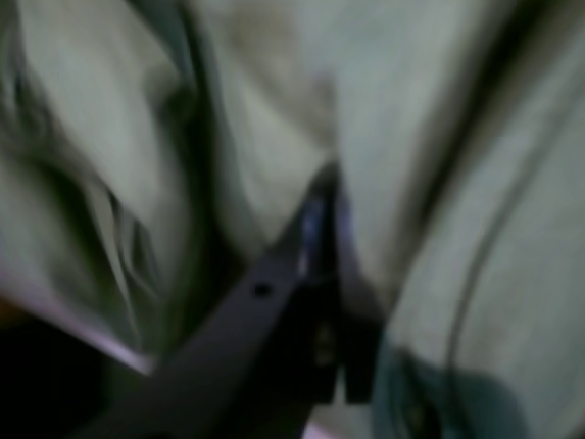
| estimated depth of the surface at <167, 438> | 5.9 centimeters |
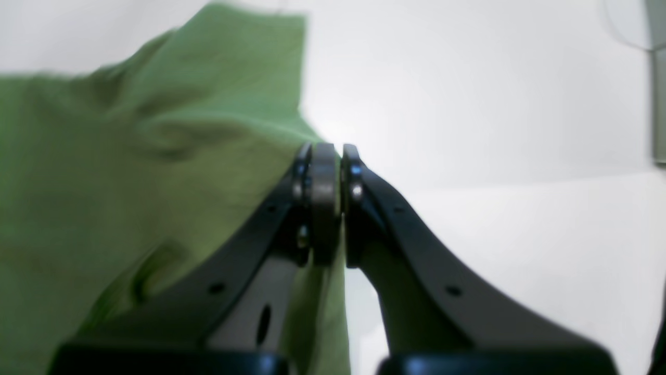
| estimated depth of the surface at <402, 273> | 6.8 centimeters |
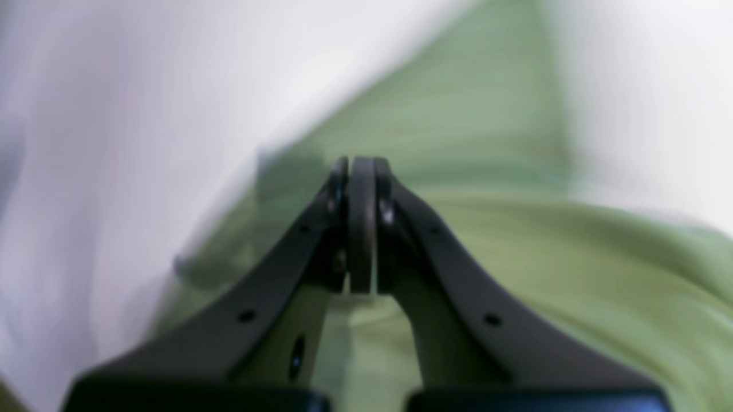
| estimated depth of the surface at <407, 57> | 18.4 centimeters |
